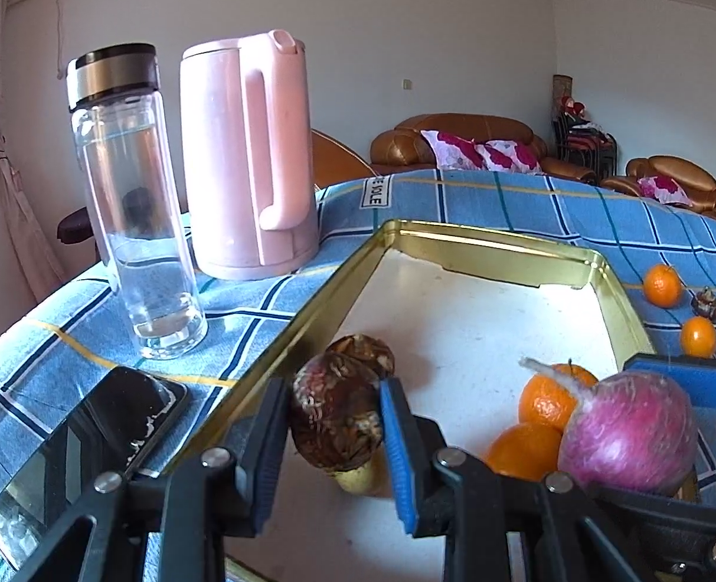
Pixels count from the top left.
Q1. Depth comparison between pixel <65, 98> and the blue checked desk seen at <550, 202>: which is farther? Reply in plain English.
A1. Farther: pixel <65, 98>

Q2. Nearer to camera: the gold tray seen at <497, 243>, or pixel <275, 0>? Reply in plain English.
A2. The gold tray seen at <497, 243>, by the look of it.

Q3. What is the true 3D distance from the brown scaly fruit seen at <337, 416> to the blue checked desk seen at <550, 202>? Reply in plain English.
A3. That's roughly 419 mm.

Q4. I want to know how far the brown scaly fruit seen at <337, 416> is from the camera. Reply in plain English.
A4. I'd estimate 106 mm.

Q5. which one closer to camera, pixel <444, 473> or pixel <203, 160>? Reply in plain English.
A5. pixel <444, 473>

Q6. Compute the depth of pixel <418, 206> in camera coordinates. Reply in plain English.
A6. 402 mm from the camera.

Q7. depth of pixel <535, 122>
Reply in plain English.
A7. I'd estimate 3505 mm.

